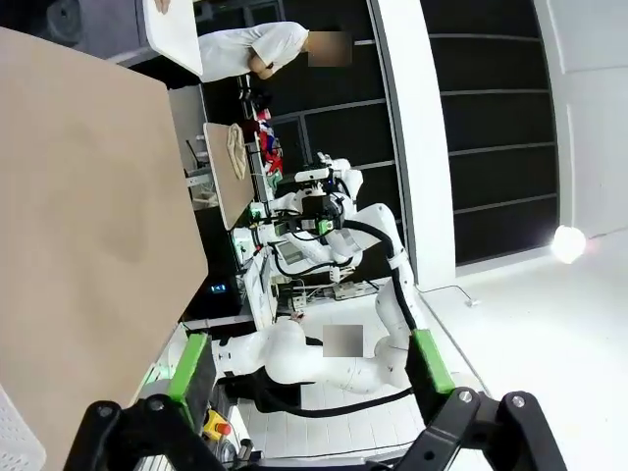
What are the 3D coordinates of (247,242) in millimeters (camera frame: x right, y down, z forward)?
(-385, 6, 2065)

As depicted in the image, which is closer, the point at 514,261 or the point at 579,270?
the point at 579,270

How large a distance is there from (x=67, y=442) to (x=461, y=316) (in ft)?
14.718

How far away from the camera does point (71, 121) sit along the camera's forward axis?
0.453 metres

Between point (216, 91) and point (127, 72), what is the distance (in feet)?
14.171

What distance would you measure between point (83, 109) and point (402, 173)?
4677mm

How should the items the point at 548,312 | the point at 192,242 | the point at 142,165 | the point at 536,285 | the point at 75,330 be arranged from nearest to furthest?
1. the point at 75,330
2. the point at 142,165
3. the point at 192,242
4. the point at 548,312
5. the point at 536,285

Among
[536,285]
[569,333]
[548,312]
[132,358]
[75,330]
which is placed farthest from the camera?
[536,285]

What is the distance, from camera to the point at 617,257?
12.869 ft

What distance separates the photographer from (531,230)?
5.123m

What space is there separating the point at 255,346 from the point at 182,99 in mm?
3622

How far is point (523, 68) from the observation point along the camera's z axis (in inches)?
171.84

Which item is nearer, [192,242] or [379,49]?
[192,242]

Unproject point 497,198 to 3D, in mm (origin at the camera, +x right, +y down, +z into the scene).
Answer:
(2828, -664, 4949)

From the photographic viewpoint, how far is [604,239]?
13.663ft

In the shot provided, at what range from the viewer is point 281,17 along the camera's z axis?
4.311m

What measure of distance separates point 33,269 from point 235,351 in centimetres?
65.4

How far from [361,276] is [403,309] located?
439.1 centimetres

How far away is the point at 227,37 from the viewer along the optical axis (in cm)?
183.8

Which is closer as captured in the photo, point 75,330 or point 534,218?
point 75,330

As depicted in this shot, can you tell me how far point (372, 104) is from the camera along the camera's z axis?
4.653m

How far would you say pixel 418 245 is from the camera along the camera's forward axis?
5.008m

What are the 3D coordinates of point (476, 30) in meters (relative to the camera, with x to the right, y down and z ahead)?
(2.415, -3.124, 4.219)
